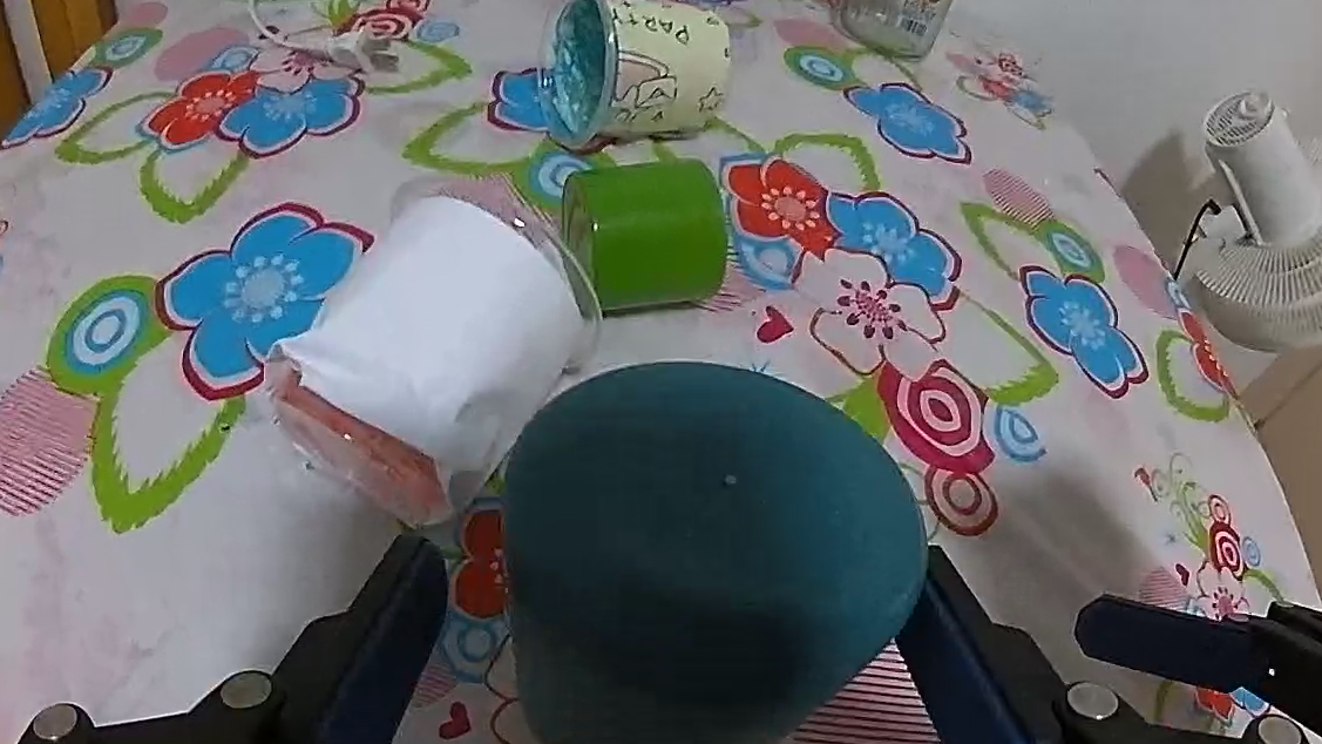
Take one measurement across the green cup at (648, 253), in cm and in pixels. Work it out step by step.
Real size ≈ 5.1 cm
Edges: (636, 163), (656, 309)
Apparent size = √((656 − 636)² + (309 − 163)²) = 147 px
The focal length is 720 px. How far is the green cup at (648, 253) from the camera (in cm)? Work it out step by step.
Distance from the camera = focal length × real size ÷ apparent size = 720 × 5.1 ÷ 147 = 25.0 cm
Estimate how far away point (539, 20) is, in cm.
40.6
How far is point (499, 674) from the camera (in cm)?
17.5
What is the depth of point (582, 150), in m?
0.324
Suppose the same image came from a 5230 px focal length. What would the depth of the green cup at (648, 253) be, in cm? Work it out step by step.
Distance from the camera = focal length × real size ÷ apparent size = 5230 × 5.1 ÷ 147 = 181.4 cm
